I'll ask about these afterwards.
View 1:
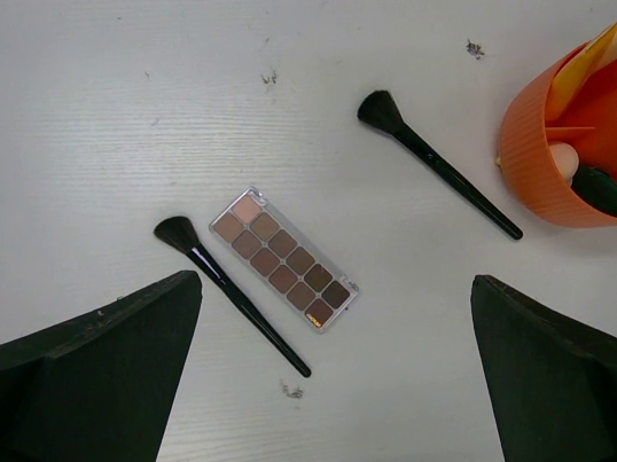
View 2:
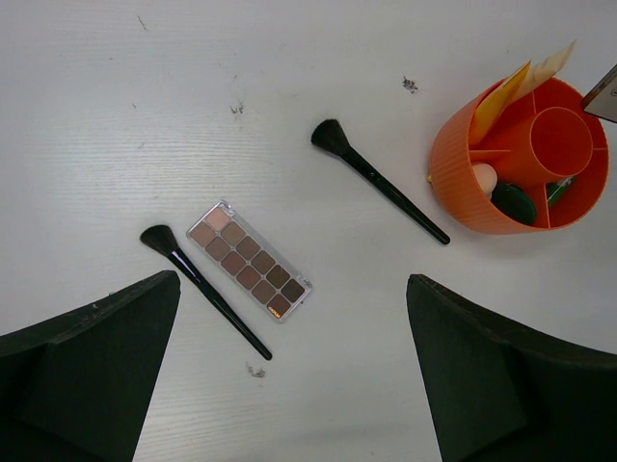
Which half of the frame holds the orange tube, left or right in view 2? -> right
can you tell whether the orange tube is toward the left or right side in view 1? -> right
